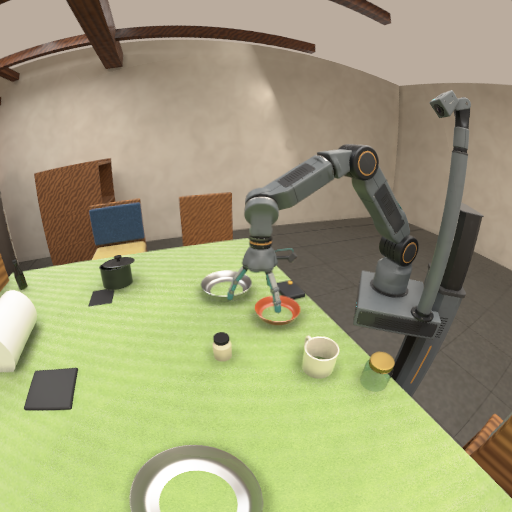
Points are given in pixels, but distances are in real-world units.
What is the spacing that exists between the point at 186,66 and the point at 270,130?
1726mm

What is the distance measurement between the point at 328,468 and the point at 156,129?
404.0 cm

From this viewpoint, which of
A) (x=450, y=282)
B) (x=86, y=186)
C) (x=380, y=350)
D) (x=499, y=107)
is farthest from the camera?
(x=499, y=107)

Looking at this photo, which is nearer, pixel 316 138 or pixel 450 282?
pixel 450 282

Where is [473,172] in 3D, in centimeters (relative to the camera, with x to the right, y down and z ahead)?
(401.8, -154.3, 341.7)

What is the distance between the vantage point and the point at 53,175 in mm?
2102

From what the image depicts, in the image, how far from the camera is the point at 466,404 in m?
1.147

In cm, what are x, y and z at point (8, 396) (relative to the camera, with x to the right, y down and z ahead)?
(-77.3, 43.9, 45.3)

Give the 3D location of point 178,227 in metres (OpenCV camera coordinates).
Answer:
(-1.245, -0.458, 4.018)

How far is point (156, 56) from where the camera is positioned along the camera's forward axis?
281.6 cm

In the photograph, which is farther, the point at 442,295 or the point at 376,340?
the point at 376,340

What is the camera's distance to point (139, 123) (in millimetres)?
3166

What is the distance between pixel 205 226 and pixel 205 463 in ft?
6.709

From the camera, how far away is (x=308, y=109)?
399.5cm

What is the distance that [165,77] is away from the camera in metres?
3.013

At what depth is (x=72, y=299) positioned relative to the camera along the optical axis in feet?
3.225

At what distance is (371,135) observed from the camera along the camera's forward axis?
465.8 centimetres

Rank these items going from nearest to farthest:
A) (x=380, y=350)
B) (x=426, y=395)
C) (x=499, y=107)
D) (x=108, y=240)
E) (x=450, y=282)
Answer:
(x=450, y=282)
(x=426, y=395)
(x=380, y=350)
(x=108, y=240)
(x=499, y=107)

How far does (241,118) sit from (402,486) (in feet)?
14.166

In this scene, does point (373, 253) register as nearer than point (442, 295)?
No

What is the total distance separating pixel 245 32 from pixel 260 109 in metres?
1.433

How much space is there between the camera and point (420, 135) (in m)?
4.351

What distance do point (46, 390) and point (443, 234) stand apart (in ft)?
4.186
